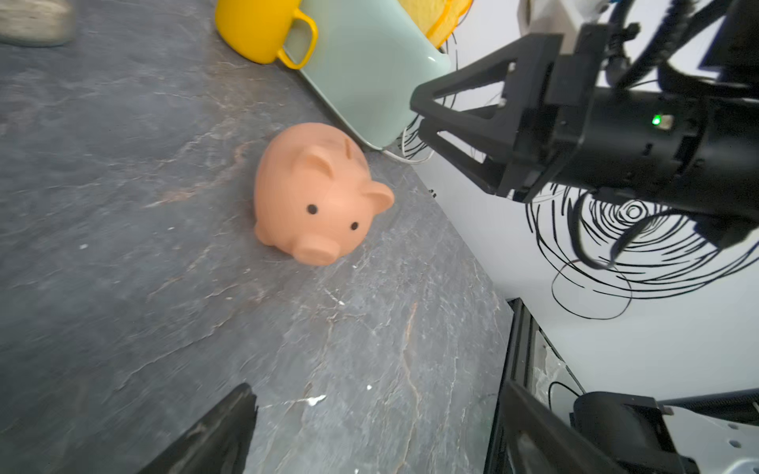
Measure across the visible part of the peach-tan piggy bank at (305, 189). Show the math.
Real span: about 10.1 cm
Edge pixels: (263, 154), (363, 238)
Apparent span = sqrt((363 - 263)^2 + (238 - 154)^2) = 131 px
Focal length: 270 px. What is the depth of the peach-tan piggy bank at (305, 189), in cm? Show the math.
Distance = focal length * real span / apparent span = 270 * 10.1 / 131 = 20.8 cm
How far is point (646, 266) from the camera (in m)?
0.45
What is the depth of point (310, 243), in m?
0.20
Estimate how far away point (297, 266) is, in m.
0.26
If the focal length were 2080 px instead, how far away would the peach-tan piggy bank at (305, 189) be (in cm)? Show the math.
Distance = focal length * real span / apparent span = 2080 * 10.1 / 131 = 160.4 cm
